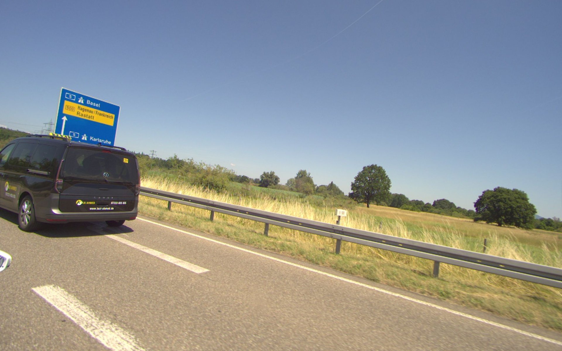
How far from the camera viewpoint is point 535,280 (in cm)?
473

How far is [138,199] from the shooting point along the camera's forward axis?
5.48m

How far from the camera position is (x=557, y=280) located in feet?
15.2

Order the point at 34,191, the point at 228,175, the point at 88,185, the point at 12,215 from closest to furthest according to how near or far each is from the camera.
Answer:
the point at 88,185 < the point at 34,191 < the point at 12,215 < the point at 228,175

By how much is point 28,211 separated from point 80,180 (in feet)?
5.22

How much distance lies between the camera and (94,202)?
478cm

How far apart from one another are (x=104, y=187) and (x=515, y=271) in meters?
7.15

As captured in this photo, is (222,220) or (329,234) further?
(222,220)

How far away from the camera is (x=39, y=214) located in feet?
16.7

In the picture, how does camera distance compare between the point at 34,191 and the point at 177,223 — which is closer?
the point at 34,191

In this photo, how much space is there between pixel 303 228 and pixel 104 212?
412 centimetres

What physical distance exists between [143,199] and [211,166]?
128 ft

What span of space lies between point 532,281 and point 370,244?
2647 mm

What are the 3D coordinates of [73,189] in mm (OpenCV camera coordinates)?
(-3309, 91, 4577)

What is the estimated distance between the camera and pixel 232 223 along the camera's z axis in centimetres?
896

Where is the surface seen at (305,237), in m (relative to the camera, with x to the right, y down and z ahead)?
(0.72, 1.58, 8.81)

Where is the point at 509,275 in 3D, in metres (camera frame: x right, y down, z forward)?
(3.86, 1.51, 4.90)

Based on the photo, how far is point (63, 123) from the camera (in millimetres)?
15437

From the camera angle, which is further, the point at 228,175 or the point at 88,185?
the point at 228,175

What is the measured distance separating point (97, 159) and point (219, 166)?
122 ft

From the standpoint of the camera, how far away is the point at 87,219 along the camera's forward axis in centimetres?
475

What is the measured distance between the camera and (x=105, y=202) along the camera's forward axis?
194 inches

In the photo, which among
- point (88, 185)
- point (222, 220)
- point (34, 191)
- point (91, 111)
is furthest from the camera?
point (91, 111)
